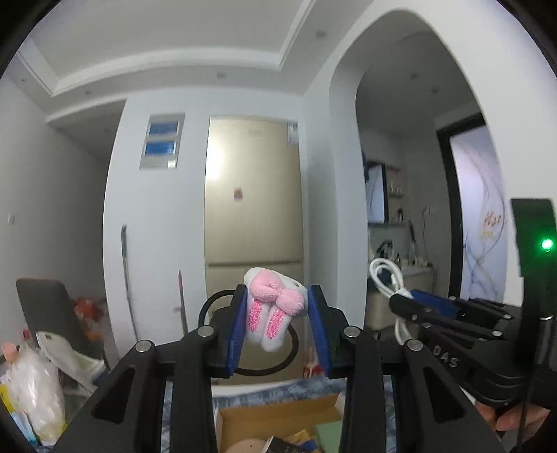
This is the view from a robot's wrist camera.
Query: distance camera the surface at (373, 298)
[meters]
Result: 1.370 meters
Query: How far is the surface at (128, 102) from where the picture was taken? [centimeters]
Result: 130.7 centimeters
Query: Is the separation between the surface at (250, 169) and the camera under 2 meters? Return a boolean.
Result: true
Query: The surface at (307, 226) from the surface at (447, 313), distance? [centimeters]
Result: 159.1 centimeters
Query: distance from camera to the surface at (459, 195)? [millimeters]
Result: 1380 millimeters
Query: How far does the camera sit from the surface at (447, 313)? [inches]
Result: 5.1 inches
